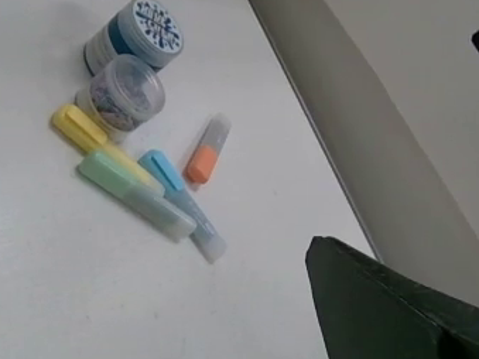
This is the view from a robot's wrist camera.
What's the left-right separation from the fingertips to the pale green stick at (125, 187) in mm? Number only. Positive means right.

-25

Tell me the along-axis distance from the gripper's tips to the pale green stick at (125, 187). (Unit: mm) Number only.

207

